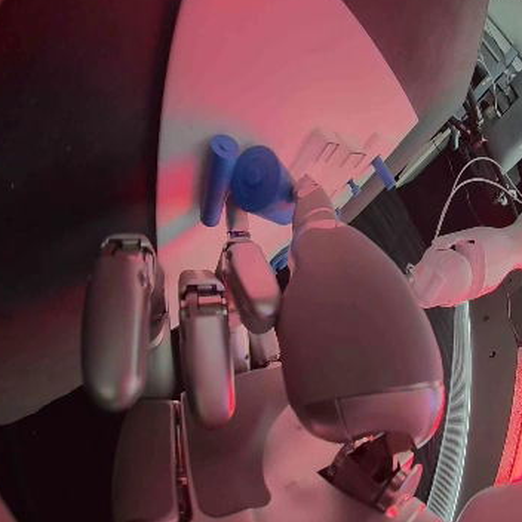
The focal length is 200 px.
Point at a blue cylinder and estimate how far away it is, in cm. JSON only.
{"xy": [221, 147], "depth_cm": 8.8}
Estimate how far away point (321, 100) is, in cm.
11.8
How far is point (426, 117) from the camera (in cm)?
31.6
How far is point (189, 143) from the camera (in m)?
0.085
